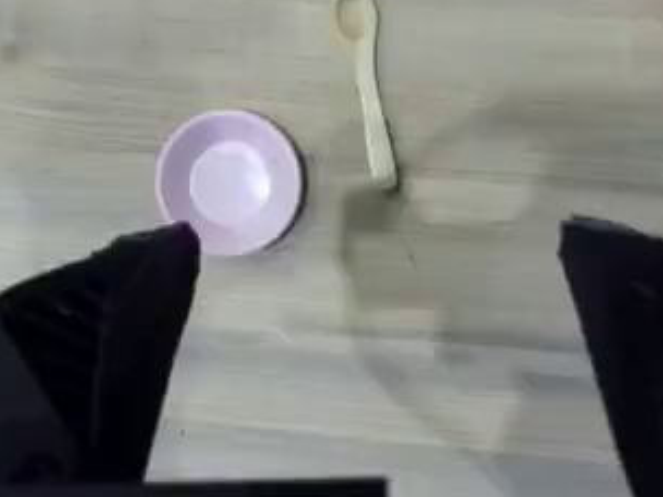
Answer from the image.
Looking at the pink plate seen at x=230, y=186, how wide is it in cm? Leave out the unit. 7.8
